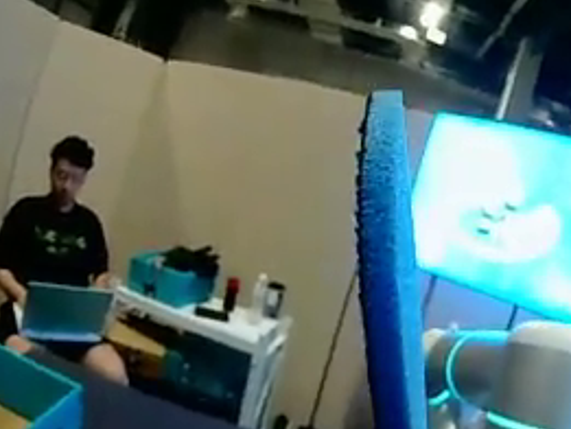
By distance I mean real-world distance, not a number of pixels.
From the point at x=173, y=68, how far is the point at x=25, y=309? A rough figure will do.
approximately 1.87 metres
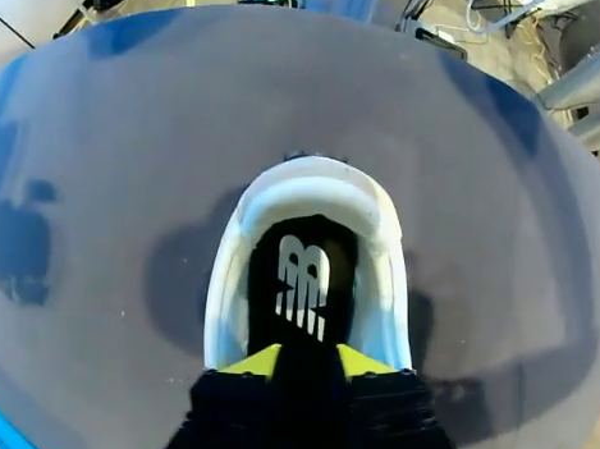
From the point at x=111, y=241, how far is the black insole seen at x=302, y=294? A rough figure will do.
approximately 0.17 metres
